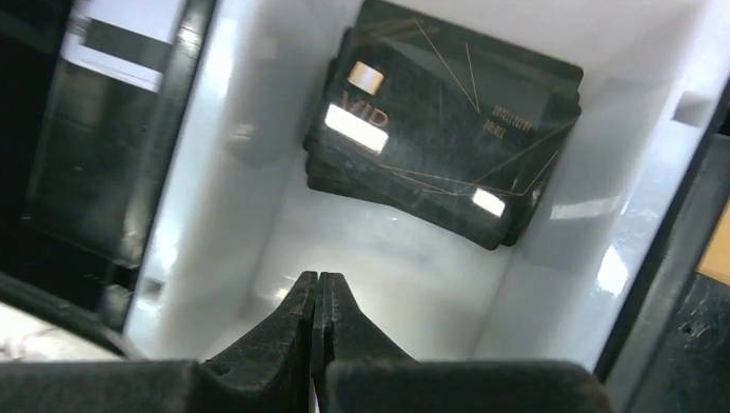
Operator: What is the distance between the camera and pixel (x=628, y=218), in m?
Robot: Roughly 0.110 m.
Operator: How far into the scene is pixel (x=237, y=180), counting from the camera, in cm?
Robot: Roughly 14.1 cm.
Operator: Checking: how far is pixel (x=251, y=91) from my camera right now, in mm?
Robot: Roughly 129 mm.
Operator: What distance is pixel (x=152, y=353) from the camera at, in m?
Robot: Roughly 0.126 m.
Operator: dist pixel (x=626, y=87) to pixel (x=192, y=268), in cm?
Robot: Roughly 13.5 cm.
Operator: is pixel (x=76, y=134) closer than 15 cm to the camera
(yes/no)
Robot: No.
